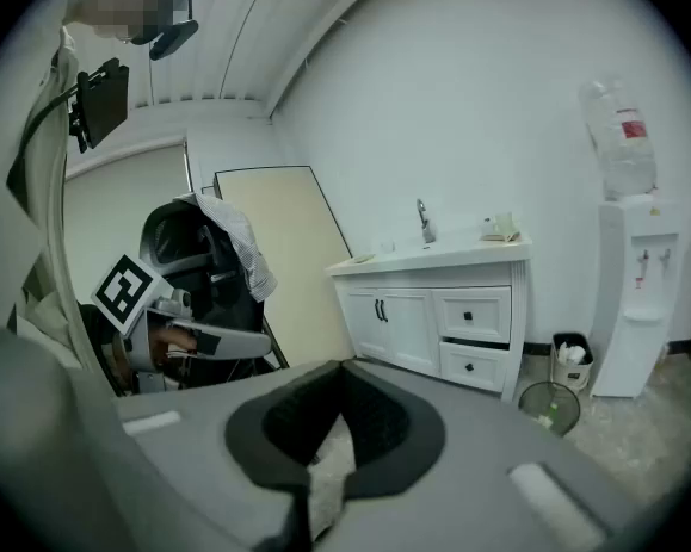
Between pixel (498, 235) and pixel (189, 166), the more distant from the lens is pixel (189, 166).
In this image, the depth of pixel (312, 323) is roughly 1.3m.
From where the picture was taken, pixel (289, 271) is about 1.3m away.
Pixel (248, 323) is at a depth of 0.6m.
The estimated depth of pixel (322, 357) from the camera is 1.3m.
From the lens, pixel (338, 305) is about 1.4m away.
